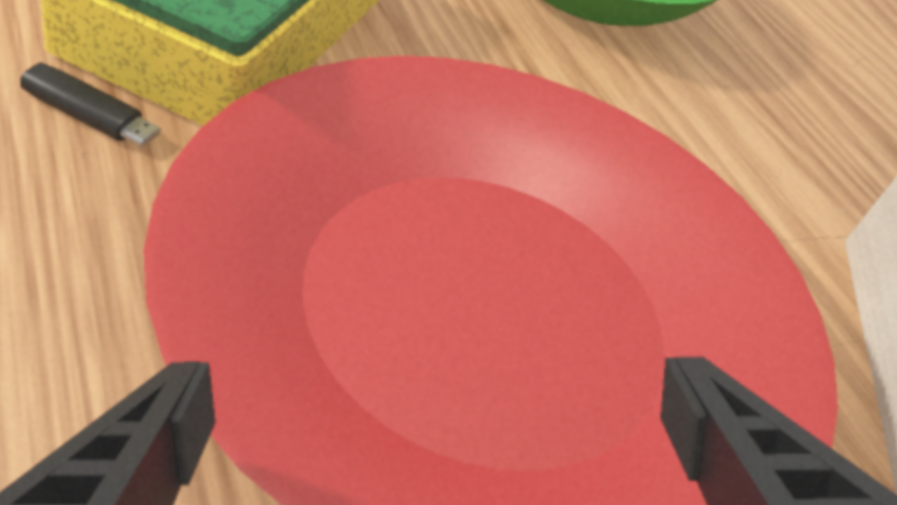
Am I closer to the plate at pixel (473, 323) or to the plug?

The plate.

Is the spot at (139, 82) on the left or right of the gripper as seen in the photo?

Left.

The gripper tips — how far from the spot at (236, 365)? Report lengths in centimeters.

4.7 centimetres.

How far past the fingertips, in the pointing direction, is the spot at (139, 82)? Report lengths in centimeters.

10.9 centimetres.

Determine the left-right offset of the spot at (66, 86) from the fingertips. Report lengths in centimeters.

9.7 centimetres left.

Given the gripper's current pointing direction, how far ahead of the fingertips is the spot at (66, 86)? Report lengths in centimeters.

9.9 centimetres.

